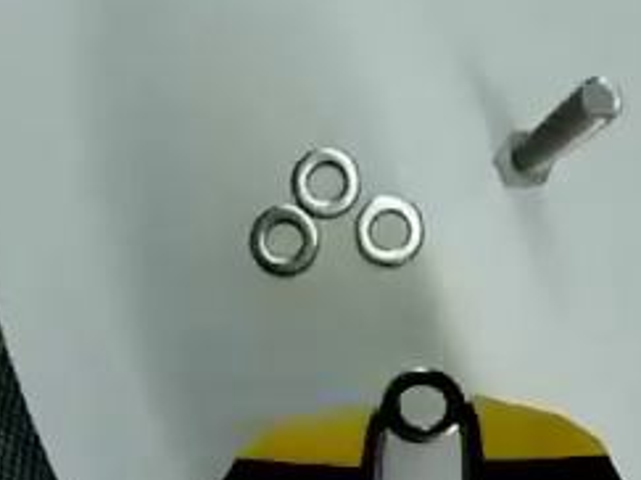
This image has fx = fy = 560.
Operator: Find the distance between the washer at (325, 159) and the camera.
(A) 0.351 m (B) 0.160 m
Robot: (B)
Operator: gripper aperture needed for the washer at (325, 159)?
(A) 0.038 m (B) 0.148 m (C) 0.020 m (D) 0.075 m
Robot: (C)
